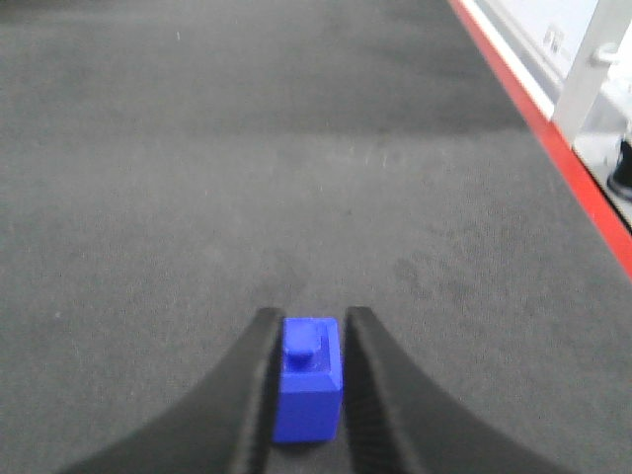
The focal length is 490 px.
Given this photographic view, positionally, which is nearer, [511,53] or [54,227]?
[54,227]

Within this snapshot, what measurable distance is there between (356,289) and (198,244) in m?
0.143

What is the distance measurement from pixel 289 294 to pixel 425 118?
314 mm

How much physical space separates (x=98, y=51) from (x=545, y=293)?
638 mm

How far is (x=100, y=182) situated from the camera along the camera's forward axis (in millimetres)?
482

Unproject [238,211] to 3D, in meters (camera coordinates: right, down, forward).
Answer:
(-0.073, -0.009, 0.461)

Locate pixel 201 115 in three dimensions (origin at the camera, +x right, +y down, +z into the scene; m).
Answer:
(-0.135, -0.126, 0.579)

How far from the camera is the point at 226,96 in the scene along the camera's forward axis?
0.614 metres

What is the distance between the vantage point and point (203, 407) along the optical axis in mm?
76

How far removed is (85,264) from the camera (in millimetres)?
405

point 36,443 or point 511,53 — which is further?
point 511,53

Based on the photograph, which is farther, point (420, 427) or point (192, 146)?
point (192, 146)

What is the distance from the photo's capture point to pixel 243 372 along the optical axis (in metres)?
0.089

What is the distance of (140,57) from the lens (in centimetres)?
67.9

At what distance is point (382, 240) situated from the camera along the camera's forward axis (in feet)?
1.447

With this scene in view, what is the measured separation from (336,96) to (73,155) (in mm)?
314

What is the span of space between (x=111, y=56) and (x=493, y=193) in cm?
53.0

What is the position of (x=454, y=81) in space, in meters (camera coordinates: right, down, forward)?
(0.187, -0.190, 0.667)

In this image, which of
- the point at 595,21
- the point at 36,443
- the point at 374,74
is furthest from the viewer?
the point at 374,74

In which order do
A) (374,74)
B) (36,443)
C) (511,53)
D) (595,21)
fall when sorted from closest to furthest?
(36,443) → (595,21) → (374,74) → (511,53)

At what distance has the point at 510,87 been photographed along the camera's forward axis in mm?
662

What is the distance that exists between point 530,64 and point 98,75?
58.5 centimetres

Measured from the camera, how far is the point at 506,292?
1.324 ft
